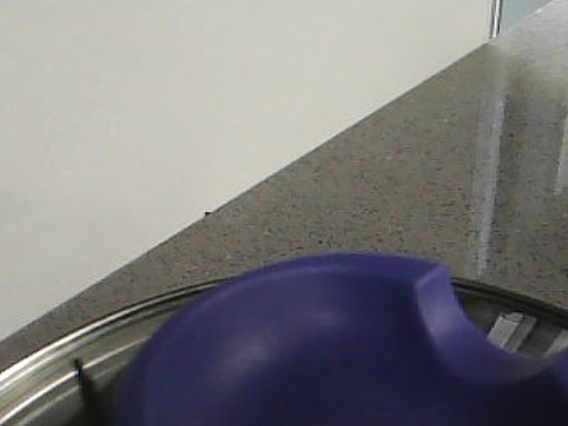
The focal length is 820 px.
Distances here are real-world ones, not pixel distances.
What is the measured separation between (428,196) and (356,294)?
1.354 feet

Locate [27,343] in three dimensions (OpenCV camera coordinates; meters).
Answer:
(-0.124, 0.063, 0.421)

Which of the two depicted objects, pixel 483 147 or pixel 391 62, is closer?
pixel 483 147

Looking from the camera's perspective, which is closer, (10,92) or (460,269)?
(10,92)

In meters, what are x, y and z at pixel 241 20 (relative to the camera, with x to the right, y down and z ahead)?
(-0.024, -0.111, 0.475)

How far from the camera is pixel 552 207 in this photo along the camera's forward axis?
0.508m

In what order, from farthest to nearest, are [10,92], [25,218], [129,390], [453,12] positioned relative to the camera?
[453,12] → [25,218] → [10,92] → [129,390]

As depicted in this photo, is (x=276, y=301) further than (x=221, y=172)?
No

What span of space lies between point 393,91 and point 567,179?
0.531 ft

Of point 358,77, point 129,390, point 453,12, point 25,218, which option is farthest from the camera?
point 453,12

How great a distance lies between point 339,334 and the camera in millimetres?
117

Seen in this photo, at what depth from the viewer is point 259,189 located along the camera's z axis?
21.04 inches

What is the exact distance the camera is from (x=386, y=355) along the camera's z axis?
0.113m

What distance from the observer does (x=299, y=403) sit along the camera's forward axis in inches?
4.34

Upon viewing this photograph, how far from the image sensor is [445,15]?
655 millimetres

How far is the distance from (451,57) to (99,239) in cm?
36.6

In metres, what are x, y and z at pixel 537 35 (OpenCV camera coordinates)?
(0.235, -0.165, 0.745)

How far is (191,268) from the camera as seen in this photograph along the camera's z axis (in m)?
0.466

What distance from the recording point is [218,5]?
457mm

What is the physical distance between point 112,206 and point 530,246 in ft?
0.781

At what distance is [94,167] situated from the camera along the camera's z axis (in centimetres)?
43.2

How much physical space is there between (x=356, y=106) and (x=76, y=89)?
25.0 centimetres
